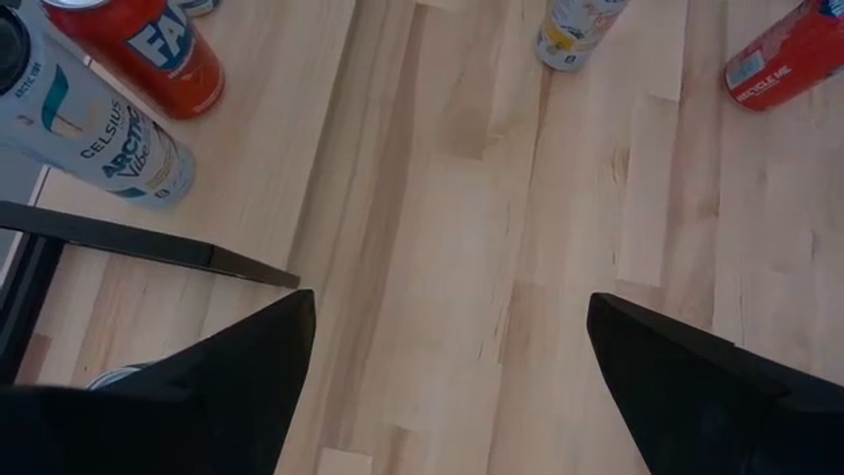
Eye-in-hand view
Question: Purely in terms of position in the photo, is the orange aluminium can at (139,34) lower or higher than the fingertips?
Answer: higher

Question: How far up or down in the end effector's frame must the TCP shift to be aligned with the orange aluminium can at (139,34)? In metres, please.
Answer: 0.085m up

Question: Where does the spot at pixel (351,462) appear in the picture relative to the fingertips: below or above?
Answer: below

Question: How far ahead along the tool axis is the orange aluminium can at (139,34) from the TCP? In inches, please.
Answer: ~7.0in

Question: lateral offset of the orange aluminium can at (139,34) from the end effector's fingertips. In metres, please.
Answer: 0.178m to the left

